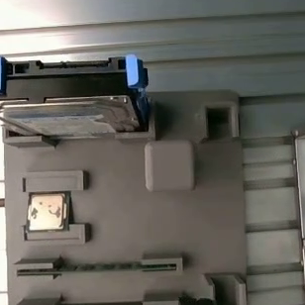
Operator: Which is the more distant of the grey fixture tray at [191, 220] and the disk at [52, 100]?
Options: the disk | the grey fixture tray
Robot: the grey fixture tray
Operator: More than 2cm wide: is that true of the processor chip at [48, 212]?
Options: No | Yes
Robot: Yes
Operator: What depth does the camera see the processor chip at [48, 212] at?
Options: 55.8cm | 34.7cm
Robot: 34.7cm
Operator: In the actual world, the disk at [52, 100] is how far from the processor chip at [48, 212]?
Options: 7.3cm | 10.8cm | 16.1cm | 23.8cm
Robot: 16.1cm
